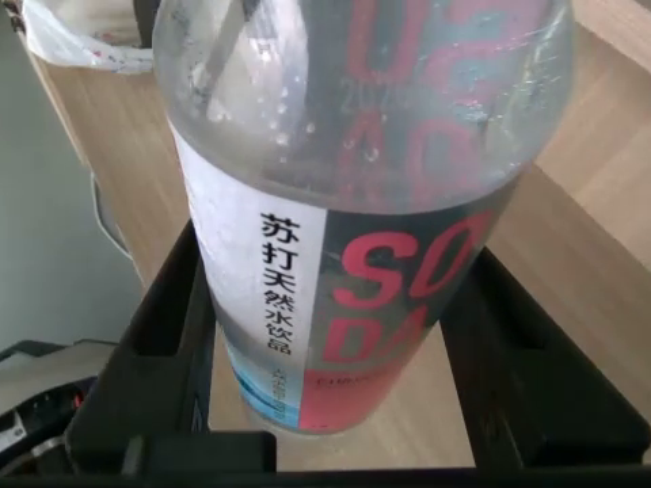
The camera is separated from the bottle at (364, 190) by 0.06 meters.
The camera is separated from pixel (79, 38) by 0.48 meters.
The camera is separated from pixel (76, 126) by 0.51 meters.
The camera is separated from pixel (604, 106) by 0.47 meters.
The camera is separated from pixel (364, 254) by 0.06 meters.
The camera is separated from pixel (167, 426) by 0.07 meters.
